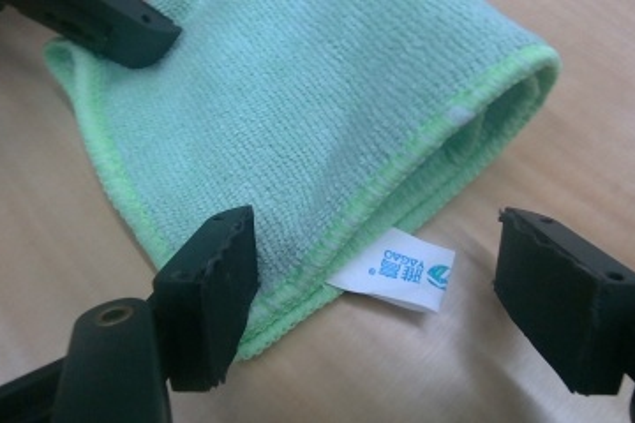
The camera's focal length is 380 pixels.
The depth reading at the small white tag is 114 mm.
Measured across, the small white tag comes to 27 mm.
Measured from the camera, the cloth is 111 mm away.
